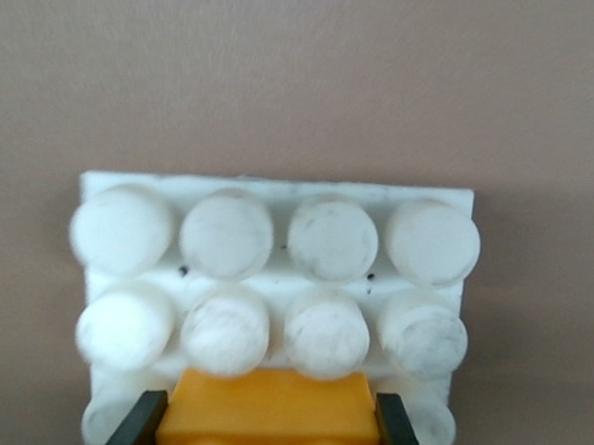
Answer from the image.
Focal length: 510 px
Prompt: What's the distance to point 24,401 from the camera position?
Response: 19.2 cm

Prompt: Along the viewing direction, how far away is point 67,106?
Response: 16.8 cm

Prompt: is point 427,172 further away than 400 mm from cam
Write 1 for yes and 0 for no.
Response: 0

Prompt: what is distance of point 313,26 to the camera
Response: 16.5 cm

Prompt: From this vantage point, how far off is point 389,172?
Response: 17.7 cm

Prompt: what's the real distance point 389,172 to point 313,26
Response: 5.5 cm

